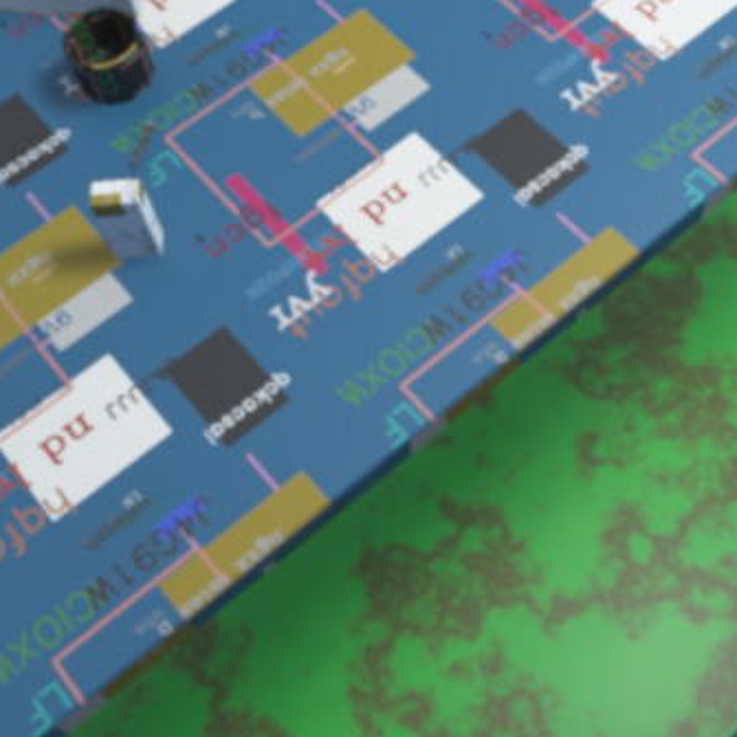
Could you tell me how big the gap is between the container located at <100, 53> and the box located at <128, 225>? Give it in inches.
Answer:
4.8 inches
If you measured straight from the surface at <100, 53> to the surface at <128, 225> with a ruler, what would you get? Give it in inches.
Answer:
7.6 inches
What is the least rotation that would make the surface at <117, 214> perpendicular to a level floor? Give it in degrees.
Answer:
1°
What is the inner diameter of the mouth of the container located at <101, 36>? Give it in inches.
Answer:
2.1 inches
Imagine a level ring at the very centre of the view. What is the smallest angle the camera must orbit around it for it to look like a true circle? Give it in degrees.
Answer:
26°
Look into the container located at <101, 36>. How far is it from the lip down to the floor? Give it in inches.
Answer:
1.5 inches
